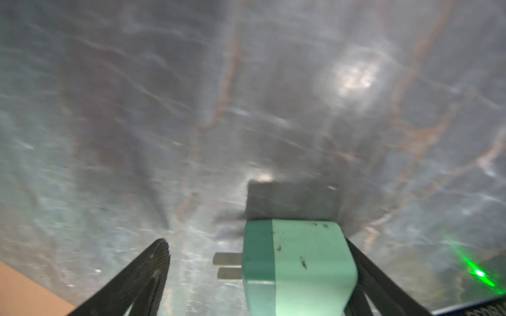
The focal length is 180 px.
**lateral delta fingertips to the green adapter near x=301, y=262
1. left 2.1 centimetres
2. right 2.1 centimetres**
2

